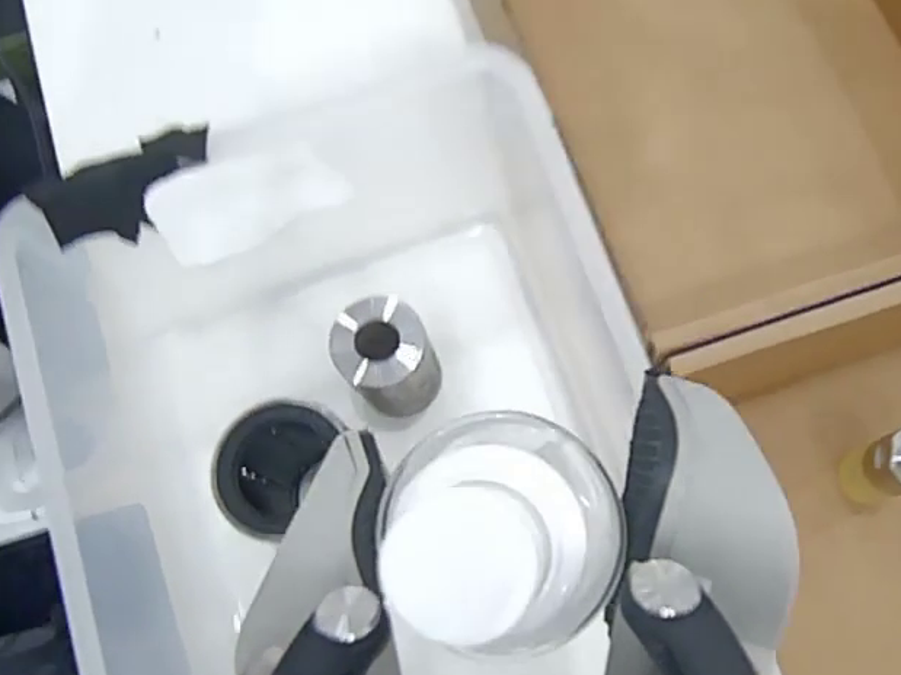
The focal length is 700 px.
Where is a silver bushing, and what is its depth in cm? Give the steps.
Location: (383, 357)
Endpoints: (353, 389), (422, 320)
Span in the image = sqrt((422 - 353)**2 + (389 - 320)**2) = 98 px
Real span ~ 3.8 cm
Depth = focal length * real span / span in the image = 700 * 3.8 / 98 = 27.1 cm
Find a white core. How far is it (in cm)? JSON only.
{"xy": [492, 554], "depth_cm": 9.6}
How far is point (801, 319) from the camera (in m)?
0.250
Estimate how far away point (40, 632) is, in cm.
64.1
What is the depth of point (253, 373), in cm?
31.9
